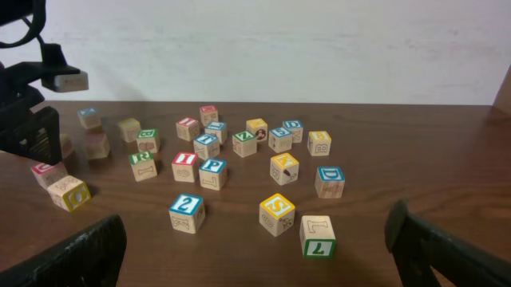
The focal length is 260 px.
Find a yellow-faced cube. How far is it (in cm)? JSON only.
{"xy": [284, 163], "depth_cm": 35.2}
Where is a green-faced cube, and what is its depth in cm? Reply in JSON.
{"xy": [316, 230], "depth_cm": 25.8}
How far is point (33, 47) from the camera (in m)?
0.558
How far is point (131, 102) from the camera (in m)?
0.620
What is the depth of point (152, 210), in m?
0.322
